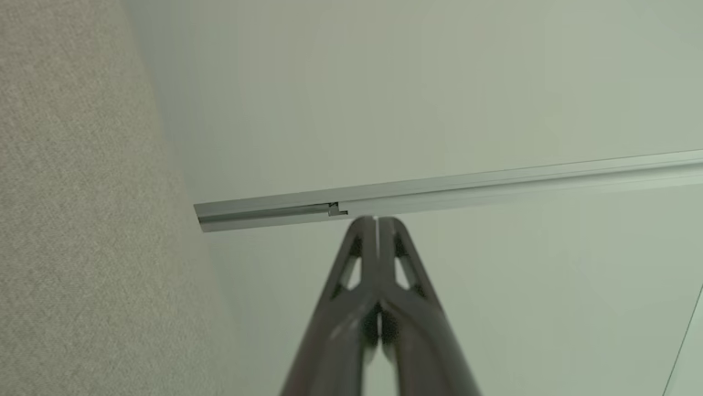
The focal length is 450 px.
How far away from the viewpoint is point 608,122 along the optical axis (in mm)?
517

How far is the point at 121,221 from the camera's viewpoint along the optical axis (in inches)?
11.96

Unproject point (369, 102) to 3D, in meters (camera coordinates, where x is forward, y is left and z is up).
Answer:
(0.500, -0.020, 0.106)

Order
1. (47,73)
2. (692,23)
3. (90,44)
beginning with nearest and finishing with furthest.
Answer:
(47,73)
(90,44)
(692,23)

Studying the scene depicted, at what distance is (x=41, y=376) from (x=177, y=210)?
0.211 m

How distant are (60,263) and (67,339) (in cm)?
3.8

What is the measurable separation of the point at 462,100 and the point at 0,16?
1.356ft

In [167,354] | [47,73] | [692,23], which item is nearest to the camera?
[47,73]

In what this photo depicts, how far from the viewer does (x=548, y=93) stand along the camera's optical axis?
1.635 feet

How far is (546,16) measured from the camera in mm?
446

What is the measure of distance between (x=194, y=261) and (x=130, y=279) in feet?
0.437

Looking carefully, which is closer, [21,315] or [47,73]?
[21,315]

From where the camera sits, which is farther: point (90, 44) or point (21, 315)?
point (90, 44)

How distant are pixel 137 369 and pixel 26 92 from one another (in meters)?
0.180

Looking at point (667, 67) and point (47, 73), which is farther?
point (667, 67)

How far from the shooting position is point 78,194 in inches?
10.26

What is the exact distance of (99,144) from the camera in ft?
0.943

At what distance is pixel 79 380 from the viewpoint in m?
0.248

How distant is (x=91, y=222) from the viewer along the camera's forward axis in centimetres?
27.2

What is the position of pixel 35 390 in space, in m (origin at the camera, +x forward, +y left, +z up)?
(0.216, 0.143, -0.087)

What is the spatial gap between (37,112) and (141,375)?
6.94 inches

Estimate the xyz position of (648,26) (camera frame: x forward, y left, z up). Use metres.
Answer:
(0.452, -0.323, 0.185)

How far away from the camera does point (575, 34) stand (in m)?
0.457
